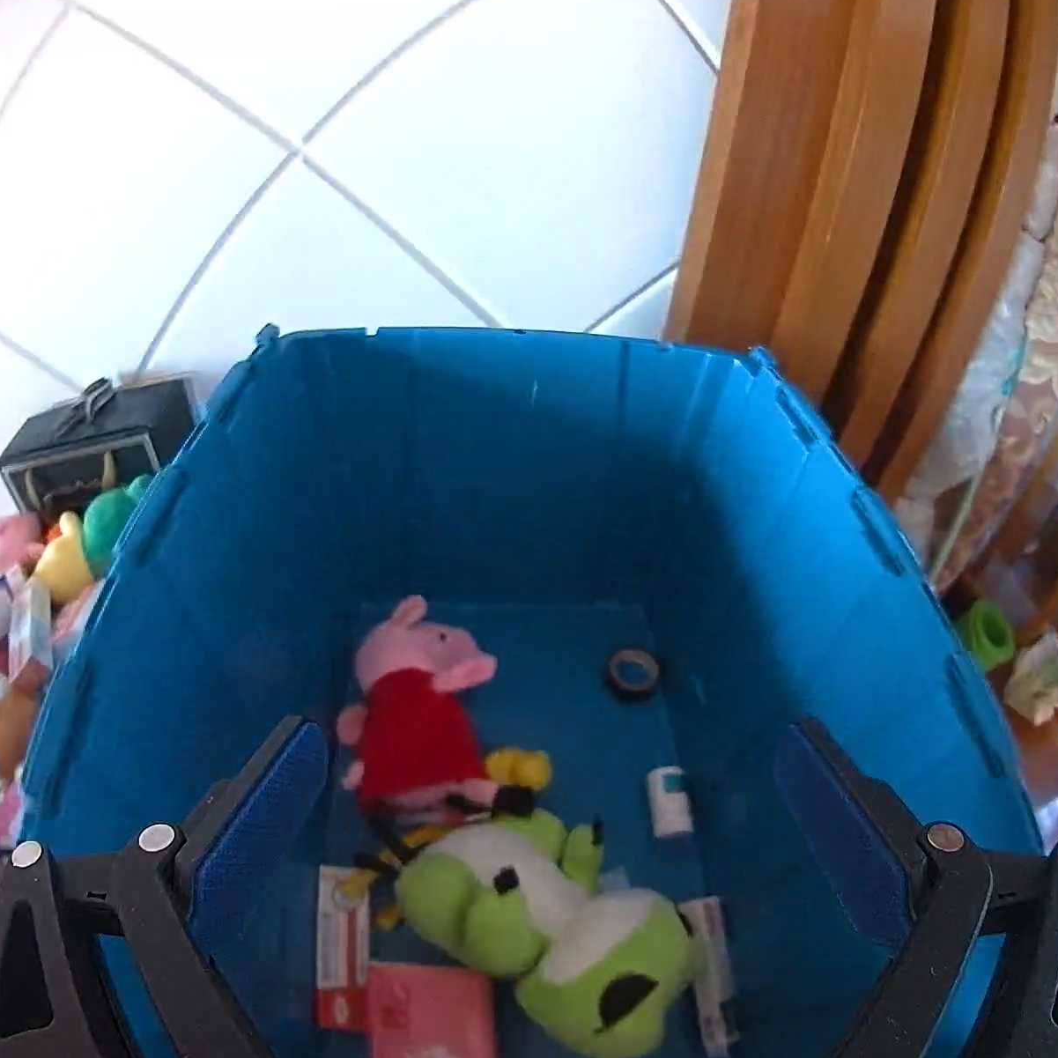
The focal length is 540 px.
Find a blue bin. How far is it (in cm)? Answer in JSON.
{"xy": [526, 454], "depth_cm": 45.5}
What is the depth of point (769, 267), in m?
0.512
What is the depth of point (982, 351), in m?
0.596
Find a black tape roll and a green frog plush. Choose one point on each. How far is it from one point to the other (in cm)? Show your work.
Black tape roll: pixel (632, 669), depth ≈ 52.4 cm
Green frog plush: pixel (564, 922), depth ≈ 28.4 cm
Gap across the image ≈ 13.8 cm
Depth gap = 52.4 − 28.4 = 24.0 cm
Straight-line distance = √(gap across the image² + depth gap²) = √(13.8² + 24.0²) = 27.7 cm
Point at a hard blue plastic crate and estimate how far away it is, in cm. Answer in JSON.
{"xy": [869, 579], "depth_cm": 26.3}
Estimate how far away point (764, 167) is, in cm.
42.0
